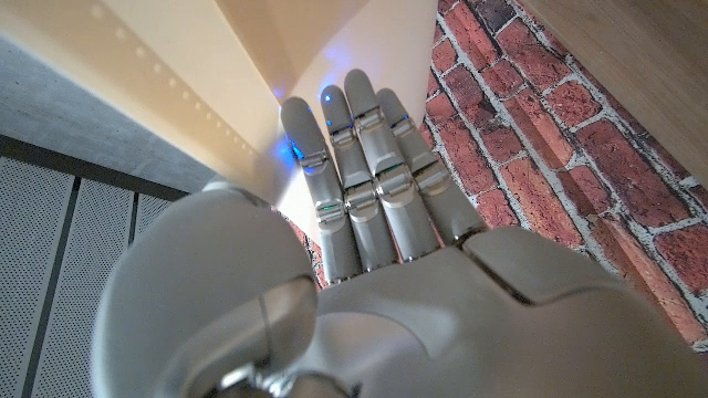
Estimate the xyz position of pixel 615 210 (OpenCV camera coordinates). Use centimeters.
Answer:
(44.1, 0.8, 40.7)

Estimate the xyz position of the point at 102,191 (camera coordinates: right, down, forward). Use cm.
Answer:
(-104.1, -5.3, 103.9)

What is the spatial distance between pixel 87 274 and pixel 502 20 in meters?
1.51

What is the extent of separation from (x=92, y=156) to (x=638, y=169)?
165.8 centimetres

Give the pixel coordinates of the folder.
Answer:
(165,66)

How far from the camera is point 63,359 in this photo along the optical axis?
2.574ft

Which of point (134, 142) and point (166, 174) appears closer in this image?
point (134, 142)

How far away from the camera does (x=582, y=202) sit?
42.9cm

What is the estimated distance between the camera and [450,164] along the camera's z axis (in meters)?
0.55

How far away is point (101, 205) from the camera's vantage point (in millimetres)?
1020

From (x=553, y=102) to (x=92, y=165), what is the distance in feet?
5.25

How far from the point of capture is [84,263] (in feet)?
2.99

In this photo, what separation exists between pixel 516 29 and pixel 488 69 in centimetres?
9.2

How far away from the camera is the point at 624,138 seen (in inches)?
16.65

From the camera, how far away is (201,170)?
1.25 metres

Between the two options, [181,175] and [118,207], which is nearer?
[118,207]

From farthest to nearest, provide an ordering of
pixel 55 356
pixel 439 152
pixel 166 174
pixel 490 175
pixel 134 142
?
pixel 166 174 > pixel 134 142 > pixel 55 356 > pixel 439 152 > pixel 490 175

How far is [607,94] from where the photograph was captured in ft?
1.47
